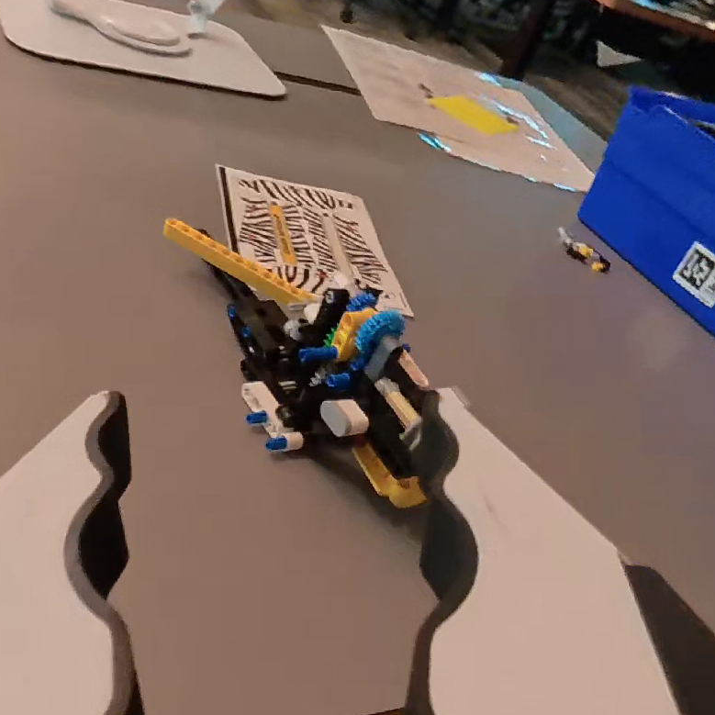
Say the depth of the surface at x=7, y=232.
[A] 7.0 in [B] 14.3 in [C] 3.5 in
B

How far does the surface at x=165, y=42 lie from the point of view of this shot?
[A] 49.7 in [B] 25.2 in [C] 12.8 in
B

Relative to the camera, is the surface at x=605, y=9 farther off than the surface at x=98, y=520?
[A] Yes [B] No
A

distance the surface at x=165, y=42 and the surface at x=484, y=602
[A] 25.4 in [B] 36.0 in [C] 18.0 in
A

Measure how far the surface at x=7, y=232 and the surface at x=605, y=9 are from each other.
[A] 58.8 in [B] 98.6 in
B

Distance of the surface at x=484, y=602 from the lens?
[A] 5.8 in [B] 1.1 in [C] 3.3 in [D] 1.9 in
C

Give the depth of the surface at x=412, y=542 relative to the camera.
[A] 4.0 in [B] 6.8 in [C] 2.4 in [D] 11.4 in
D

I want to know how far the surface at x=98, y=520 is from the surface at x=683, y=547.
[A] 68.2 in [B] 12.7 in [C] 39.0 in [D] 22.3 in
B

